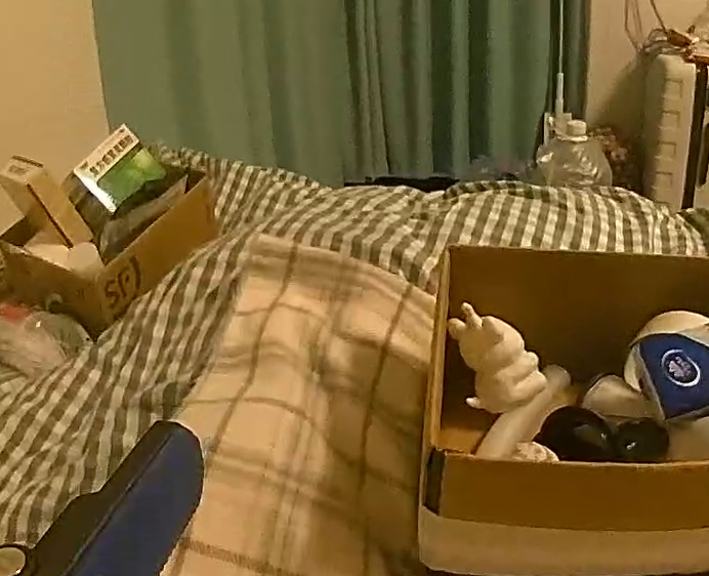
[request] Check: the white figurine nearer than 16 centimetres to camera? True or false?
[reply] false
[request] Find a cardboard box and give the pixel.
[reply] (628, 497)
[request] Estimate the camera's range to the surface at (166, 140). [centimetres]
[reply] 120.1 centimetres
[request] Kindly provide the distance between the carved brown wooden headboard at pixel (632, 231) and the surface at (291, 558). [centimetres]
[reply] The camera can't see the carved brown wooden headboard from here.
